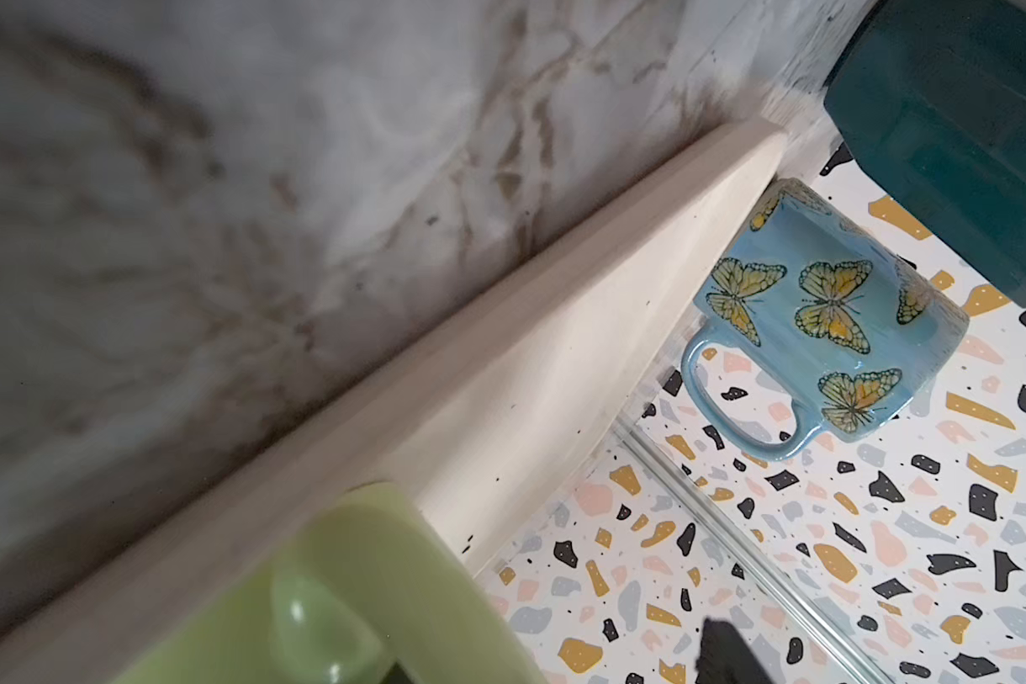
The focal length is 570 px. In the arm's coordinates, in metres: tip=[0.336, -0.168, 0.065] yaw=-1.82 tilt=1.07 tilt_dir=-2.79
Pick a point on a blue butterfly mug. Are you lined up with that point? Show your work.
Blue butterfly mug: at (813, 299)
Where the gripper would land, going straight down: (357, 411)
Offset right in the picture ≈ 0.165 m
Offset up in the picture ≈ -0.151 m (measured parallel to the ground, though from here the point appears above the landing spot)
Picture right, in the arm's axes = (cos(yaw), sin(yaw)) = (cos(-1.82), sin(-1.82)) = (-0.247, -0.969)
Picture up, in the arm's axes = (-sin(yaw), cos(yaw)) = (0.969, -0.247)
Move = offset right × picture right + offset up × picture up = 0.165 × (-0.247, -0.969) + (-0.151) × (0.969, -0.247) = (-0.187, -0.123) m
Target = tip + move = (0.336, -0.168) + (-0.187, -0.123) = (0.149, -0.291) m
Distance to move = √((-0.187)² + (-0.123)²) = 0.224 m
Lined up (within 0.02 m)? 0.224 ≥ 0.02, so no
